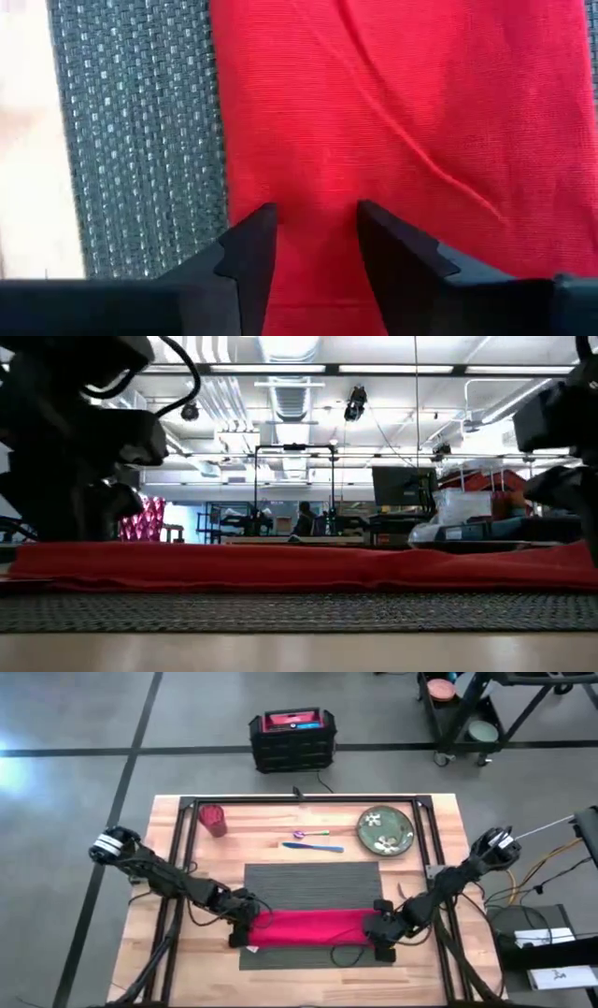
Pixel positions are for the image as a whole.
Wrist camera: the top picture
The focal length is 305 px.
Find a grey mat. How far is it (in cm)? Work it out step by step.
Location: (140, 130)
Edges: (67, 142), (220, 125)
Size in the image = √((220 − 67)² + (142 − 125)²) = 154 px
True size ≈ 6.0 cm
Distance from the camera = focal length × true size ÷ size in the image = 305 × 6.0 ÷ 154 = 11.9 cm
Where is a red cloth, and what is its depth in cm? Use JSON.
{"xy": [401, 121], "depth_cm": 10.5}
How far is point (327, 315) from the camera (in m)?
0.111
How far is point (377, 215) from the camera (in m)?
0.091
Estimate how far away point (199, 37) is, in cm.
10.9
